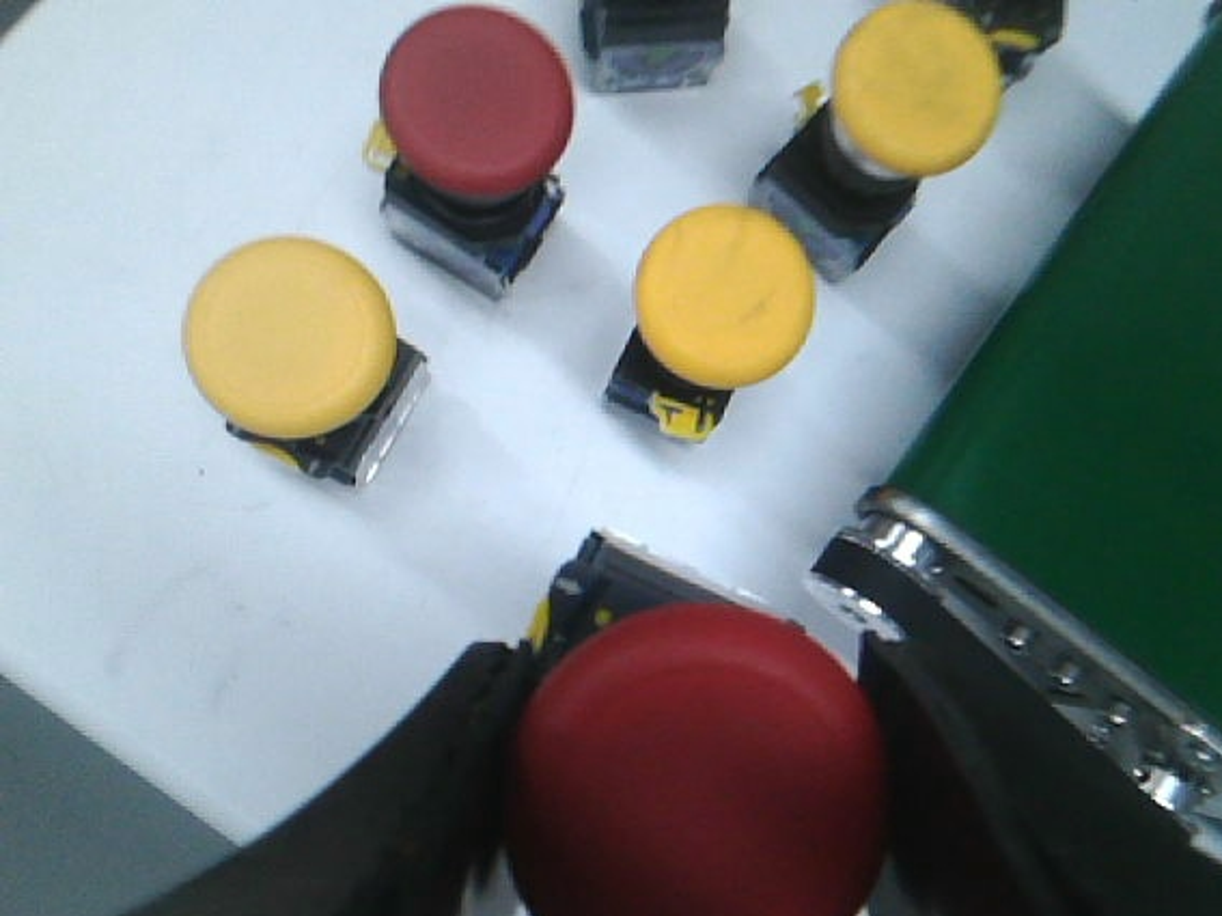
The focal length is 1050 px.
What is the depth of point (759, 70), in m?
0.302
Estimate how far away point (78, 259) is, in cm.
26.8
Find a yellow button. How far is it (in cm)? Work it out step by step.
Position in the image: (289, 332)
Edges: (216, 264), (362, 410)
Apparent span = √((362 - 216)² + (410 - 264)²) = 206 px
Real span ≈ 3.8 cm
Depth = focal length × real span / apparent span = 1050 × 3.8 / 206 = 19.4 cm
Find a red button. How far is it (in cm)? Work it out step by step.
Position in the image: (477, 102)
Edges: (380, 101), (572, 101)
Apparent span = 572 - 380 = 192 px
Real span ≈ 3.8 cm
Depth = focal length × real span / apparent span = 1050 × 3.8 / 192 = 20.8 cm
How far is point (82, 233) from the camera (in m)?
0.269
